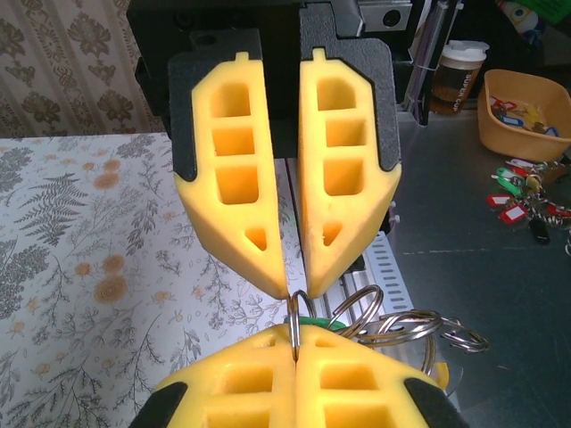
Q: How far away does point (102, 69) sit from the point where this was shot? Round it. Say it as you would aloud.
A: Sixty-four centimetres
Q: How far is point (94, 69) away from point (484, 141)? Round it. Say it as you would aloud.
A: Seventy-five centimetres
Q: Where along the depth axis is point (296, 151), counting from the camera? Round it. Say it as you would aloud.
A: Fifteen centimetres
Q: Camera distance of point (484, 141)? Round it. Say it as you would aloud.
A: Sixty-seven centimetres
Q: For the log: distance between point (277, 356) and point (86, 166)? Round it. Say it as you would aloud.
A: Sixty-five centimetres
